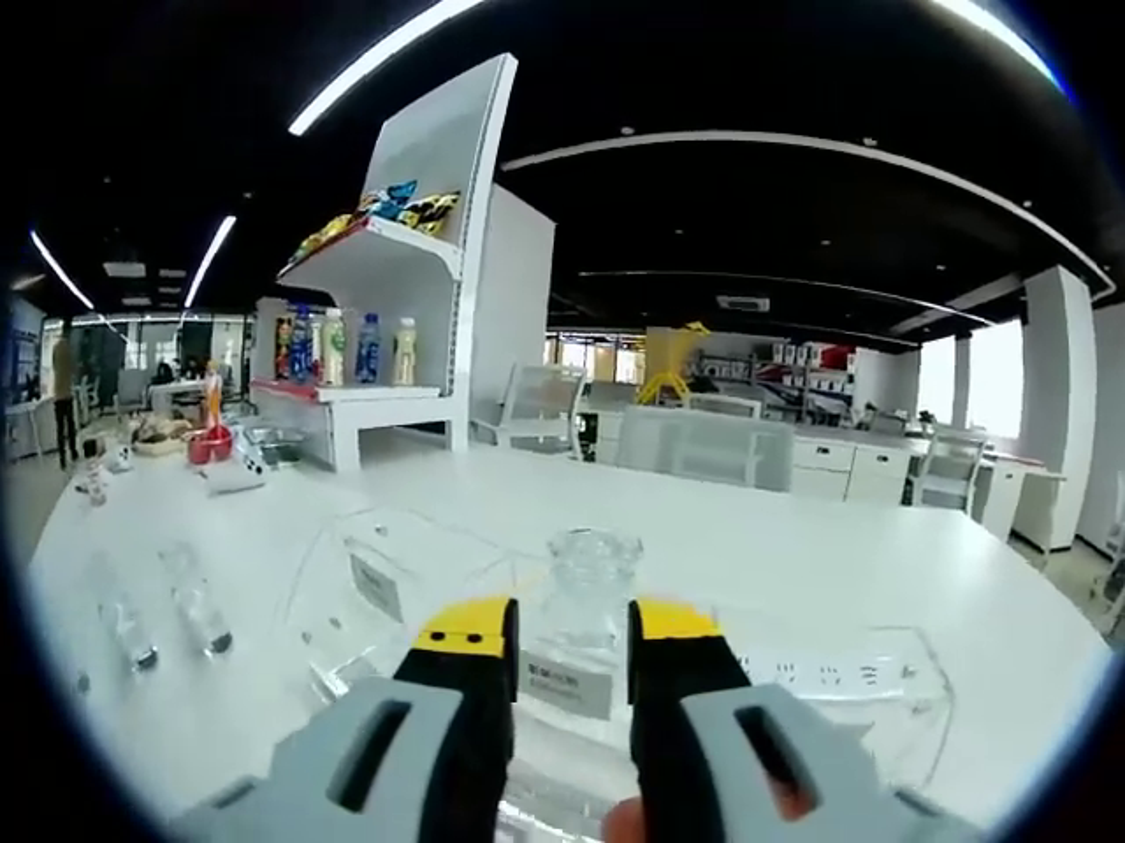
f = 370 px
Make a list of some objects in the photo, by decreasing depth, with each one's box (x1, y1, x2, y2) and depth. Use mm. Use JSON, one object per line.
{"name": "white cabinet", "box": [594, 413, 624, 465], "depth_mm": 2318}
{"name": "white mesh chair", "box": [471, 365, 585, 460], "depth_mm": 1967}
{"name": "white mesh chair", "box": [687, 393, 763, 420], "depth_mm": 1929}
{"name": "white cabinet", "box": [791, 467, 849, 502], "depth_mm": 1812}
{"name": "white cabinet", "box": [793, 439, 856, 472], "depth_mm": 1763}
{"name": "white cabinet", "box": [847, 446, 911, 506], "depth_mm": 1606}
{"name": "white mesh chair", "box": [617, 406, 795, 492], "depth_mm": 912}
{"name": "white display shelf", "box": [278, 218, 462, 302], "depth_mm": 721}

